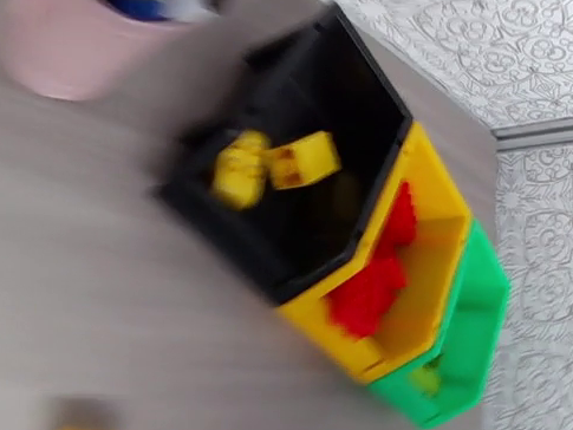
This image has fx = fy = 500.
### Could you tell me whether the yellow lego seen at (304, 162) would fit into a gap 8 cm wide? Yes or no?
yes

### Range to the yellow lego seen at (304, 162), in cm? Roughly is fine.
Depth: 36 cm.

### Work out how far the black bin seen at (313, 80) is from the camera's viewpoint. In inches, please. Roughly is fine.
It's 15 in away.

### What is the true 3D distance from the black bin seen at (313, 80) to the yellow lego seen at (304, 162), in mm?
Approximately 76 mm.

